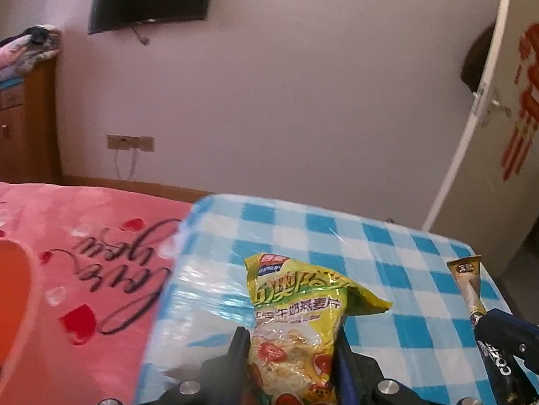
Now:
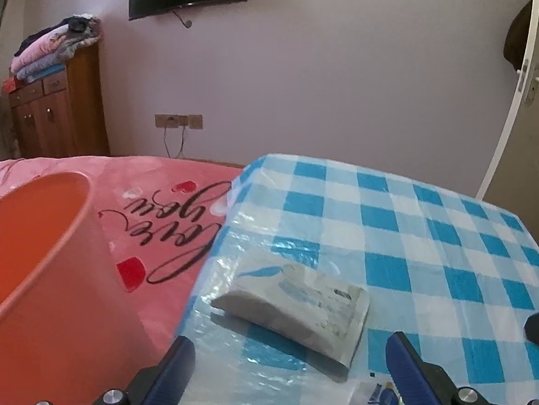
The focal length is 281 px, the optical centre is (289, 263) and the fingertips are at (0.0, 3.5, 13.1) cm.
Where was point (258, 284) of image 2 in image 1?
[207, 355]
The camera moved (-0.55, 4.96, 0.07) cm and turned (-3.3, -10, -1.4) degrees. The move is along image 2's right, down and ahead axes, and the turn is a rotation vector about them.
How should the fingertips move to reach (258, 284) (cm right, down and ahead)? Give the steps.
Match in image 1: (207, 355)
Lens distortion: too large to triangulate
Depth ≈ 25.4 cm
Right of the camera = (x − centre x) × depth / focal length = (258 − 289) × 25.4 / 281 = -2.8 cm
Down from the camera = (y − centre y) × depth / focal length = (284 − 263) × 25.4 / 281 = 1.9 cm
Offset = (right, down, depth) − fingertips = (-2.8, 1.9, 25.4) − (0.0, 3.5, 13.1) = (-2.8, -1.6, 12.3) cm
Between the fingers? no
